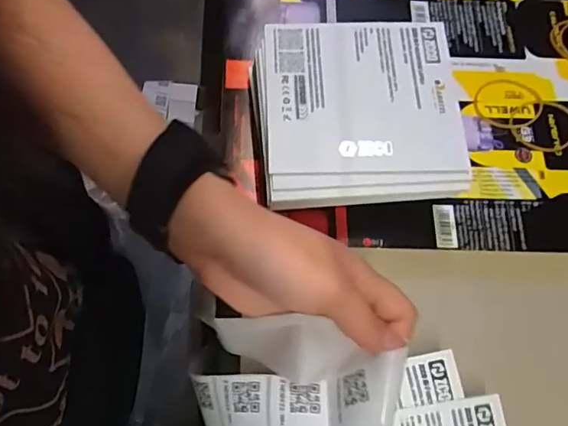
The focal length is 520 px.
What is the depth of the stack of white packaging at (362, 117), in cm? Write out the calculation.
Edges: (255, 116), (462, 116)
Real size ≈ 13.2 cm
Apparent size = 462 - 255 = 207 px
Depth = focal length · real size / apparent size = 520 · 13.2 / 207 = 33.2 cm
